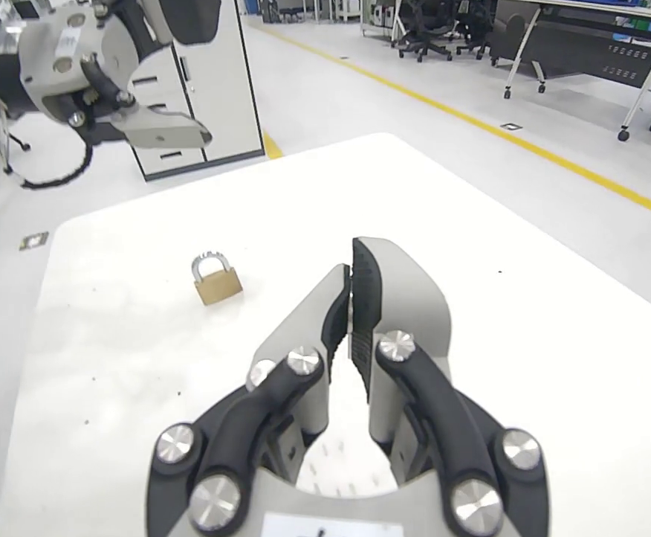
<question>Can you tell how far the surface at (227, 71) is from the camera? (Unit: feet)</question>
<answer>6.3</answer>
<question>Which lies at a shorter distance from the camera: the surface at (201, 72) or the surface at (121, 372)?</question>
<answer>surface at (121, 372)</answer>
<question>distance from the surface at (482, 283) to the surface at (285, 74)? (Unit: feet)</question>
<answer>14.2</answer>
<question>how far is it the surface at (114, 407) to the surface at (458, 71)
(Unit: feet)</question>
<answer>13.8</answer>
